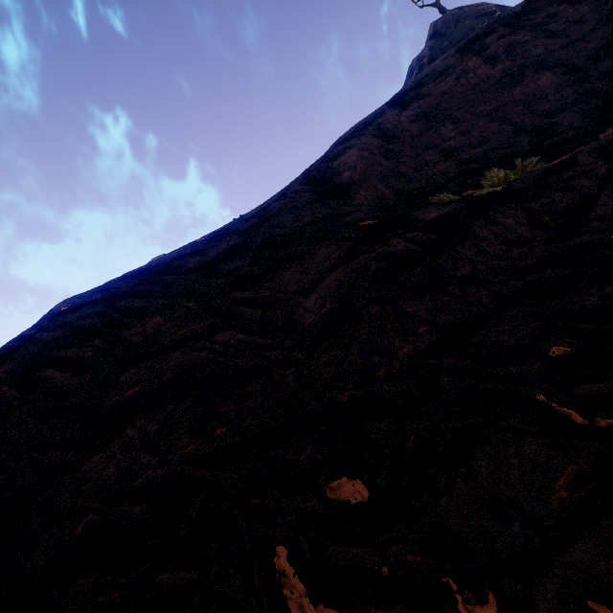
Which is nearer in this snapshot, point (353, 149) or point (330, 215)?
point (330, 215)

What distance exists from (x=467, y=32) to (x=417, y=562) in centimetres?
2435

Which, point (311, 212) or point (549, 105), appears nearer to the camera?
point (311, 212)

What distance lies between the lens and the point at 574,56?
9359 millimetres

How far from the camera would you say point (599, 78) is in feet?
28.9

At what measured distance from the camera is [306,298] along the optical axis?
5.34 meters

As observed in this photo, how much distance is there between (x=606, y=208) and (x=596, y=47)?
327 inches

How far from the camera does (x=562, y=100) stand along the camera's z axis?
8.79 metres

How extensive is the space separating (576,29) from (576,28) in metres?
0.04

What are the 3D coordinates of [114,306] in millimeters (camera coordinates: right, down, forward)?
(-3676, 9, 5867)

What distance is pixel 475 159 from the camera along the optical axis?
8820mm

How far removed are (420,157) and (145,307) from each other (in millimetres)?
8897

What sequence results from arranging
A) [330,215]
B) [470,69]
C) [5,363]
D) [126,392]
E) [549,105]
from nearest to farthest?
[126,392] → [5,363] → [330,215] → [549,105] → [470,69]

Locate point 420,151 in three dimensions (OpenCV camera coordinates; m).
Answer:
(3.61, -4.88, 9.66)

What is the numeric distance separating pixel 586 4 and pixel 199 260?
1442 cm

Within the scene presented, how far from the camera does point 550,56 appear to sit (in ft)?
31.3

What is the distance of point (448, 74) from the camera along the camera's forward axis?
10.8 m

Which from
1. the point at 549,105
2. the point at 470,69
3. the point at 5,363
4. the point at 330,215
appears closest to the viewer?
the point at 5,363

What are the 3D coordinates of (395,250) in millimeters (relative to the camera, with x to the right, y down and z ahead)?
(1531, -968, 5297)

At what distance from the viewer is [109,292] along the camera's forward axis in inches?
252

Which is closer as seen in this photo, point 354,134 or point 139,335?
point 139,335

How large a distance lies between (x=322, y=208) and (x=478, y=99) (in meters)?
6.73

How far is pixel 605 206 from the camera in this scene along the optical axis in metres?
5.04
